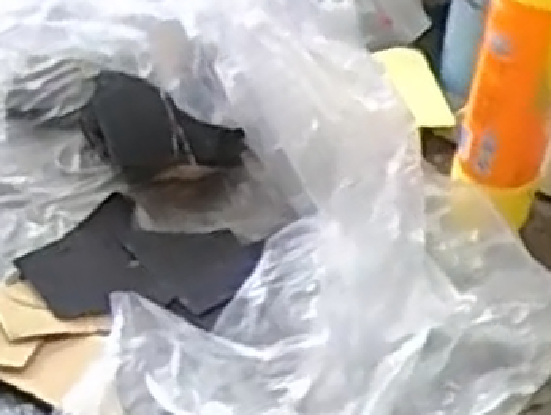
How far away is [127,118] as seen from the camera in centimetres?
73.3

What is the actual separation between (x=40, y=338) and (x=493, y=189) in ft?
0.968

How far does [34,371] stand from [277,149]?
0.191m

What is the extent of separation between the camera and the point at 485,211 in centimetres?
64.8

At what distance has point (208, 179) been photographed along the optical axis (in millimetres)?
740

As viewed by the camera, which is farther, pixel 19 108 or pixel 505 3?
pixel 19 108

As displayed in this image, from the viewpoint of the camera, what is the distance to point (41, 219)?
0.719 metres

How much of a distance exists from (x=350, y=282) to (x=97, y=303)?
0.556 ft

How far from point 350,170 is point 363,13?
31.8 centimetres

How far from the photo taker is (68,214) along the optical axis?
2.366 ft

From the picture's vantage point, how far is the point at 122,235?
709 millimetres

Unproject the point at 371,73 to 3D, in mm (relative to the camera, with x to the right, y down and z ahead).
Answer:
(50, -70, 599)

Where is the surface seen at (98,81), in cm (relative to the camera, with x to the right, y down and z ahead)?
(-12.1, -8.6, 76.0)

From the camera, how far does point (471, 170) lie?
70.5cm

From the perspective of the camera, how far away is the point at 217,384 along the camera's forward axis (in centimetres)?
58.9

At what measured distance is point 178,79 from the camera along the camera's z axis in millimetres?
655

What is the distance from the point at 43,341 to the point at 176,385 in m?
0.102

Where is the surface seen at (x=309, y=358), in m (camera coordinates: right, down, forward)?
(0.018, 0.080, 0.582)

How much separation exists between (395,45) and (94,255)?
0.295 m
